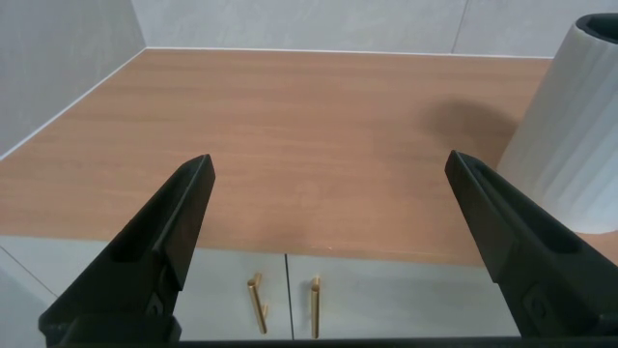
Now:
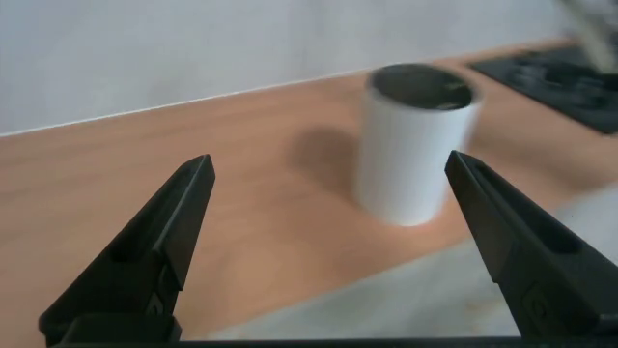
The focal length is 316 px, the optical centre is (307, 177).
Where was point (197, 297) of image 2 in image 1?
[297, 219]
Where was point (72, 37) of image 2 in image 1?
out of view
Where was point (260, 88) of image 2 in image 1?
[404, 54]
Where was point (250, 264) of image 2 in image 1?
[358, 207]
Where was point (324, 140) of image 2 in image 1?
[469, 113]
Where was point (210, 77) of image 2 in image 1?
[357, 32]
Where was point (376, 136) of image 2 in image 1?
[559, 96]
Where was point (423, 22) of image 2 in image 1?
out of view
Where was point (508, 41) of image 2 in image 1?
out of view
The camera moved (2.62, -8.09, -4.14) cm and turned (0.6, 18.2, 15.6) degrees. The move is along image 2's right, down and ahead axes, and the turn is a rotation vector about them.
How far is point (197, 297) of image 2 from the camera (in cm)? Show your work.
Same point in image 1: (297, 219)
Lens distortion: small
With the camera's turn undone = (297, 219) rotated by (-0.6, -18.2, -15.6) degrees = (206, 240)
Parallax in y = 240 − 297 = -57 px
Pixels from centre = 240 − 177 = 63 px
Depth = (focal length × move down − pixels from centre × move ahead) / parallax = (316 × (-8.09) − 63 × (-4.14)) / (-57) = (-2556.44 − (-260.82)) / (-57) = -2295.62 / (-57) = 40.3 cm
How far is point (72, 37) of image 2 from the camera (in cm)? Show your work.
Same point in image 1: out of view, so can't triangulate
Estimated depth ≈ 65.0 cm
